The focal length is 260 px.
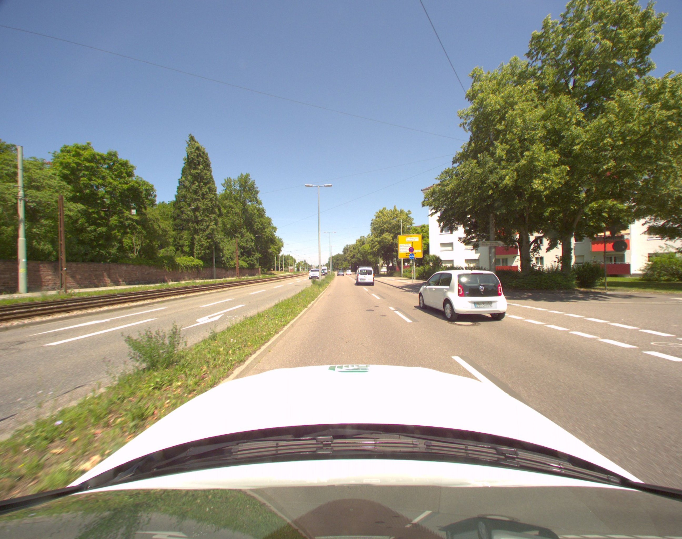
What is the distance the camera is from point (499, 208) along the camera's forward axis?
1297cm

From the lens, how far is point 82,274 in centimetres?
2275

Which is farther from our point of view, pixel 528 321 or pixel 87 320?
pixel 87 320

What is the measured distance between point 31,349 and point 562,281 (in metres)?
20.2

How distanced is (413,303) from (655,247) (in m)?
35.5

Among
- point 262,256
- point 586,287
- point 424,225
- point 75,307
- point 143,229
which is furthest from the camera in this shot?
point 262,256

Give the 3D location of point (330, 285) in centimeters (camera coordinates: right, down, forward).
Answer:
(-150, 162, 2439)

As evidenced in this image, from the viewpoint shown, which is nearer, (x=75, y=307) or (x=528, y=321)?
(x=528, y=321)

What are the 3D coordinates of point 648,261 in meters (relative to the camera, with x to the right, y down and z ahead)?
(33.53, -0.70, 28.27)

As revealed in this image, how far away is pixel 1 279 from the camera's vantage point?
17.3m

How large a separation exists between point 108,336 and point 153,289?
20.7 metres

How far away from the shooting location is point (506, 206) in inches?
506

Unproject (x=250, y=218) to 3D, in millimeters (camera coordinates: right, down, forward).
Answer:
(-24258, -12443, 65126)

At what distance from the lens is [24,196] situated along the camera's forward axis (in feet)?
60.1

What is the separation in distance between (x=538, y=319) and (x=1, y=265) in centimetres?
3064

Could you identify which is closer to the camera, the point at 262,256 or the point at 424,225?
the point at 424,225

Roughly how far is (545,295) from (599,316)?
20.7 feet

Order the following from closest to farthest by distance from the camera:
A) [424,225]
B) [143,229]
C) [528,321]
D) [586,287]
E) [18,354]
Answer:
[18,354] → [528,321] → [586,287] → [143,229] → [424,225]

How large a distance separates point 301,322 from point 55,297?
18225 mm

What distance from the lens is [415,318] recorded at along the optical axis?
7784 mm

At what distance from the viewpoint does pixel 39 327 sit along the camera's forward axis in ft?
24.6

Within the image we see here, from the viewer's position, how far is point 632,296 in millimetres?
12215

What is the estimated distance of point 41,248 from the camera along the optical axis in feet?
64.1
